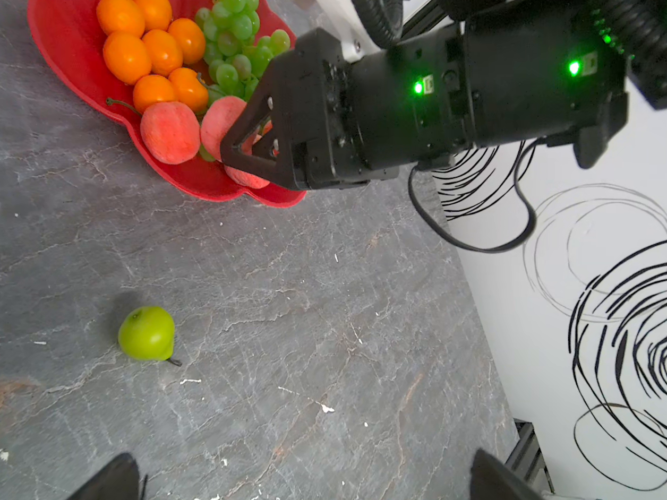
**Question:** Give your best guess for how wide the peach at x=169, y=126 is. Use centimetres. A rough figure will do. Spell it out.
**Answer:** Four centimetres

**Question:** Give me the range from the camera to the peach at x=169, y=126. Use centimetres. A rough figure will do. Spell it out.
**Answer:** Twenty-four centimetres

